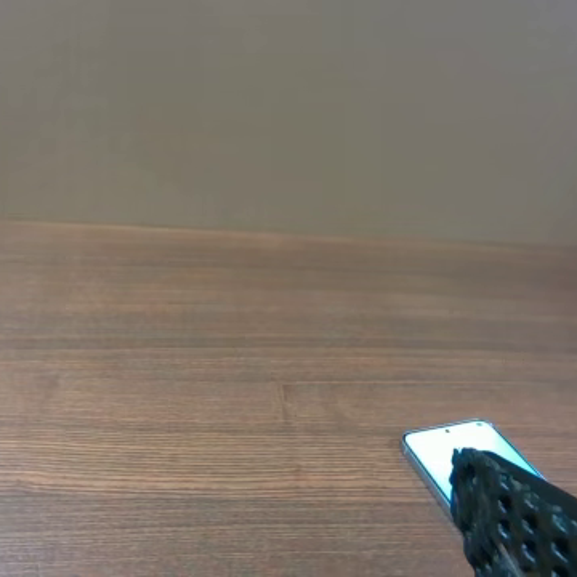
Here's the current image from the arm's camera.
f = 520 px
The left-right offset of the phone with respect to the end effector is 136 mm to the right.
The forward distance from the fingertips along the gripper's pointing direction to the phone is 186 mm.
